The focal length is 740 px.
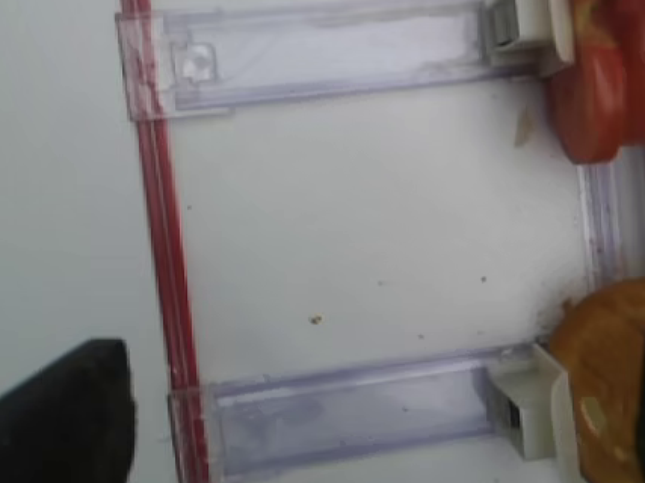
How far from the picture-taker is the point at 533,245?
0.929ft

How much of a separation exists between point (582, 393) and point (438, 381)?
0.178 ft

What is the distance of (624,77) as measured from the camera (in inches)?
8.58

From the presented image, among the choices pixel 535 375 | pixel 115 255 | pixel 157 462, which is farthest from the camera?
pixel 115 255

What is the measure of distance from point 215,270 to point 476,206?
103 mm

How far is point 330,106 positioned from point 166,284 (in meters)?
0.091

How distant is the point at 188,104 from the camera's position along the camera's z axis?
0.916 feet

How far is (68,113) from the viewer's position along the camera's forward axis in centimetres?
28.0

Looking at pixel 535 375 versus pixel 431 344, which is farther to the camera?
pixel 431 344

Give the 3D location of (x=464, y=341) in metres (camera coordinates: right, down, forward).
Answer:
(0.055, 0.039, 0.287)

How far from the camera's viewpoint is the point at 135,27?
0.909ft

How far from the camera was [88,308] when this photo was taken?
11.26 inches

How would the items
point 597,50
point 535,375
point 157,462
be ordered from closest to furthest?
point 157,462 < point 597,50 < point 535,375

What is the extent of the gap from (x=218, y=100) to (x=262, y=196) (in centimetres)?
3.9

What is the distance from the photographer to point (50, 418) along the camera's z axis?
9.2cm

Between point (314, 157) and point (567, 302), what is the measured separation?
114 millimetres

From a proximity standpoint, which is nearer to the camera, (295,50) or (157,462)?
(157,462)

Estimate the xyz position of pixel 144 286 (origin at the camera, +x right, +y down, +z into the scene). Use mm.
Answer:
(-66, 17, 285)

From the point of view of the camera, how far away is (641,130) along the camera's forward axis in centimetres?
22.6

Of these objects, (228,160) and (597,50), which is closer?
(597,50)

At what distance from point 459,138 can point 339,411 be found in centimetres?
11.6

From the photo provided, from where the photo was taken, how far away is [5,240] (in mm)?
284

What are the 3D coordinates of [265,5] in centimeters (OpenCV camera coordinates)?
(-2.1, -8.8, 27.6)
